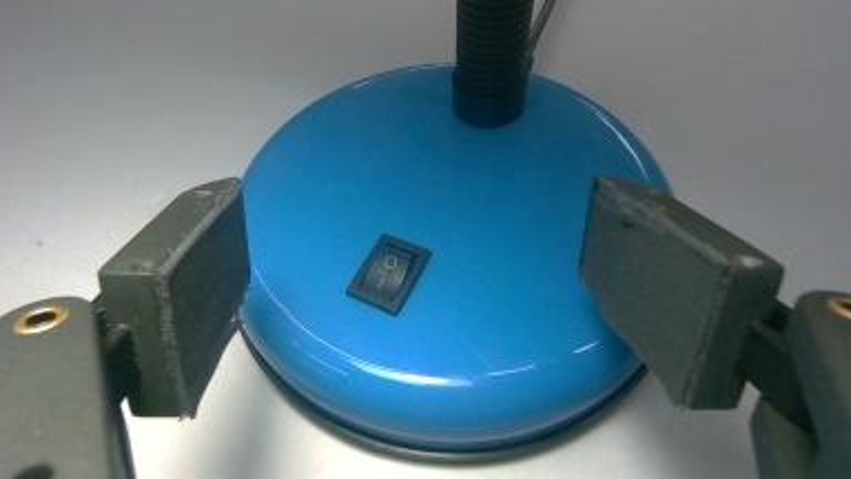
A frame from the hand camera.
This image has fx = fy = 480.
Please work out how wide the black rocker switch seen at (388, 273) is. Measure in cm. 1.4
